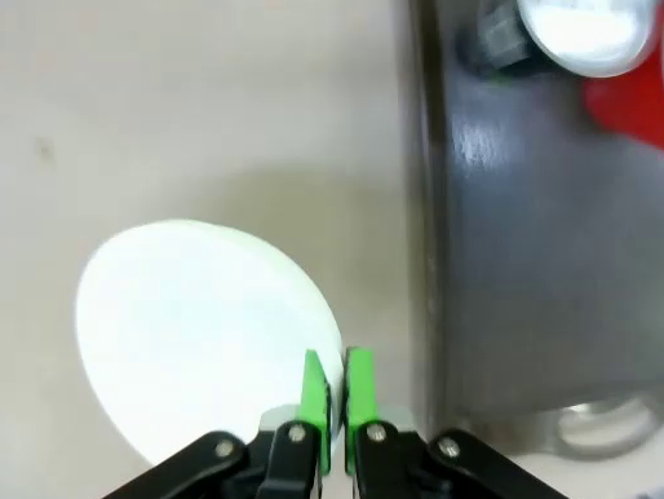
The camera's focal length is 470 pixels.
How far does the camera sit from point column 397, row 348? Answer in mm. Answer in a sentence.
Along the camera's viewing axis, point column 397, row 348 is 294 mm out.

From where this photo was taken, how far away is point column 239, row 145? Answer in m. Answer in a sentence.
In camera coordinates, point column 239, row 145 has a depth of 0.260 m.

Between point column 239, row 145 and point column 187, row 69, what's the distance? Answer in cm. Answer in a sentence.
Point column 239, row 145 and point column 187, row 69 are 5.5 cm apart.

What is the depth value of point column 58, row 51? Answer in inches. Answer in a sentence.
Point column 58, row 51 lies at roughly 9.5 in from the camera.

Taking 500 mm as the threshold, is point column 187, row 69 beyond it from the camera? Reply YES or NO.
NO

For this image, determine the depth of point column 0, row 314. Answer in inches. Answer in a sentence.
Relative to the camera, point column 0, row 314 sits at a depth of 11.6 in.

